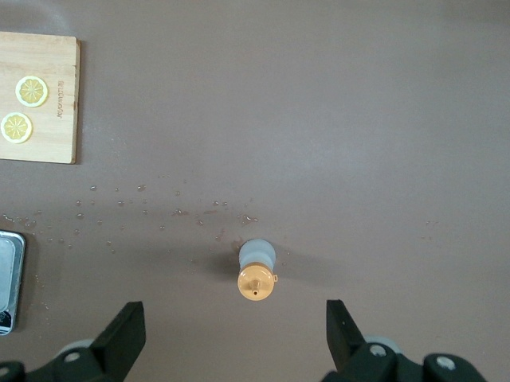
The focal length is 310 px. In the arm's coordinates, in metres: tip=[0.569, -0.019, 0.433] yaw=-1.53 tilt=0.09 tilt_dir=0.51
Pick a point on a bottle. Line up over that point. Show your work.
Bottle: pixel (256, 270)
Going straight down, the gripper lands at: (258, 214)
Offset right in the picture ≈ 0.001 m
Offset up in the picture ≈ -0.065 m
Picture right, in the arm's axes = (cos(yaw), sin(yaw)) = (cos(-1.53), sin(-1.53)) = (0.041, -0.999)
Picture up, in the arm's axes = (-sin(yaw), cos(yaw)) = (0.999, 0.041)
Move = offset right × picture right + offset up × picture up = 0.001 × (0.041, -0.999) + (-0.065) × (0.999, 0.041) = (-0.065, -0.004) m
Target = tip + move = (0.569, -0.019) + (-0.065, -0.004) = (0.504, -0.023) m
Distance to move = √((-0.065)² + (-0.004)²) = 0.065 m
Lined up before moving (within 0.02 m)? 0.065 ≥ 0.02, so no
